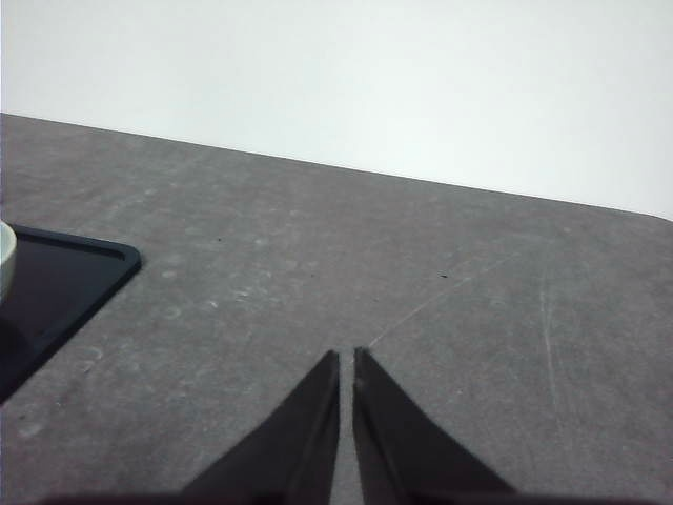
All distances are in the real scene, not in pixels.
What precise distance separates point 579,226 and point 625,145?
0.434 ft

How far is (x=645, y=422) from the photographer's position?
12.67 inches

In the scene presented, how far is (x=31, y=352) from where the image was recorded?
297 millimetres

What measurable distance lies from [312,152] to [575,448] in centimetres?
53.7

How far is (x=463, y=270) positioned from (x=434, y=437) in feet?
1.346

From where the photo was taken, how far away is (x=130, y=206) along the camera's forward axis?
51.1 cm

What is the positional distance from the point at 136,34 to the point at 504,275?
59.8cm

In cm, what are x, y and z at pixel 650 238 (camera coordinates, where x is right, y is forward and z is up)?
(40.2, 63.1, 1.7)

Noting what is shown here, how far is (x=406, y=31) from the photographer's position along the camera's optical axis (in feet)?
2.053

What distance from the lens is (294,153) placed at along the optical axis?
72.2 centimetres

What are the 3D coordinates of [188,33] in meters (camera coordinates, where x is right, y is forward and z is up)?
(-0.219, 0.666, 0.304)

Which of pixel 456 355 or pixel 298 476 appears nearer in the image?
pixel 298 476

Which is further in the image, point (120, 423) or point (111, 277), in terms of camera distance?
point (111, 277)

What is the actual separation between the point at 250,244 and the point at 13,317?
203 mm

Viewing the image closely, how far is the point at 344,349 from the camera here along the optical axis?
349 millimetres

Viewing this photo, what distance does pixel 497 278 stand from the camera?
477 mm

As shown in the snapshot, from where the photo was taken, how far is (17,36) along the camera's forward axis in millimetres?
703

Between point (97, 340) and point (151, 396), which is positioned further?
point (97, 340)

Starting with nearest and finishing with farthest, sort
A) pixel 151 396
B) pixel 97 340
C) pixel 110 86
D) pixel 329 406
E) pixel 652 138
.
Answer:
pixel 329 406
pixel 151 396
pixel 97 340
pixel 652 138
pixel 110 86

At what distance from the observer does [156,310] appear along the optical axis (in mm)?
360

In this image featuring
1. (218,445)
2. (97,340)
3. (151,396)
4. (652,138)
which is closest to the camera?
(218,445)

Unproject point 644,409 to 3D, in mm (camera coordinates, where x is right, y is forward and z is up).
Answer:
(208, 333, -111)

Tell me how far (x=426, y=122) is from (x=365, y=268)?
30.8 cm
